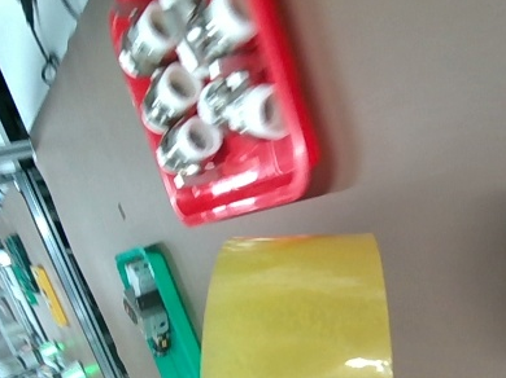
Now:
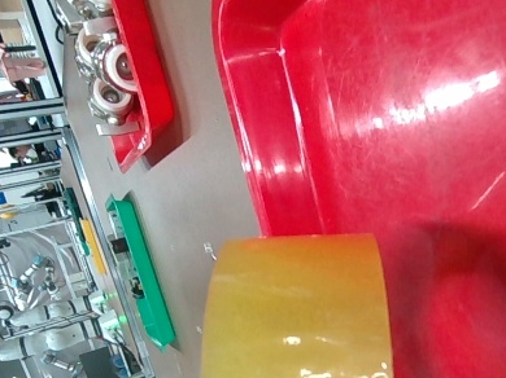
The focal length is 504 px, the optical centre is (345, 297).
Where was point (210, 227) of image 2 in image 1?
hidden
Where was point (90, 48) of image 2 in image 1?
[177, 88]
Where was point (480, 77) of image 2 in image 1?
out of view
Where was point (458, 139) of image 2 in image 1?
out of view
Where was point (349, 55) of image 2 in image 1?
out of view
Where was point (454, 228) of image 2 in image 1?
out of view
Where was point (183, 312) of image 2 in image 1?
hidden
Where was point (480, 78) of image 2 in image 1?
out of view
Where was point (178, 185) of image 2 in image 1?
hidden
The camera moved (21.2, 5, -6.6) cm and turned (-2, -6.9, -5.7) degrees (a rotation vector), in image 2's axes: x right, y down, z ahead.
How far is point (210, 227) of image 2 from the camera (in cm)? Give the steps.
Same point in image 1: hidden, so can't triangulate
Estimated depth ~ 50.4 cm
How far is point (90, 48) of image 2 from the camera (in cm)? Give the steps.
Same point in image 1: (177, 88)
Lens distortion: small
With the camera's turn undone = (177, 88) rotated by (2, 6.9, 5.7) degrees = (262, 61)
Shift in x = 262 - 90 = 172 px
Pixels from centre = 262 - 345 = -83 px
Depth = (focal length * move right - pixels from centre * move ahead) / shift = (504 * 21.2 - (-83) * (-6.6)) / 172 = (10684.8 - 547.8) / 172 = 10137 / 172 = 58.9 cm
